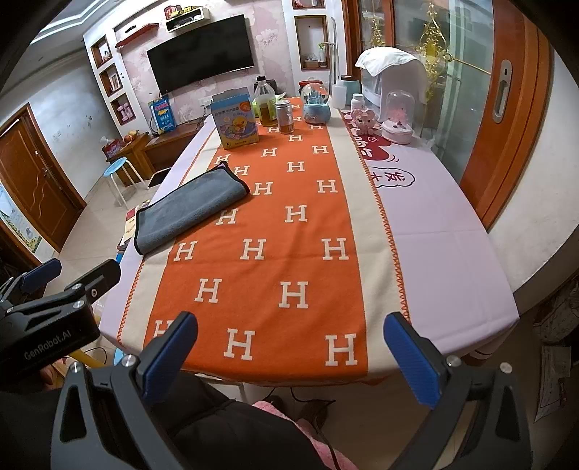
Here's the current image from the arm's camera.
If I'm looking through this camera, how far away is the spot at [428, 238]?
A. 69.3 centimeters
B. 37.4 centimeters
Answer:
B
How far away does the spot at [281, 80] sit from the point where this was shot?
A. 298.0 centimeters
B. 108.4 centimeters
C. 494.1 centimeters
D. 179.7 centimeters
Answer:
D
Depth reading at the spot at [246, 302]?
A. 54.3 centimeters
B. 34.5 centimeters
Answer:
B
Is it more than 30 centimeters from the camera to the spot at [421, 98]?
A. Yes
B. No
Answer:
A
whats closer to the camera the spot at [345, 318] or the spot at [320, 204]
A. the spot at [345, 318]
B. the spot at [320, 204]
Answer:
A
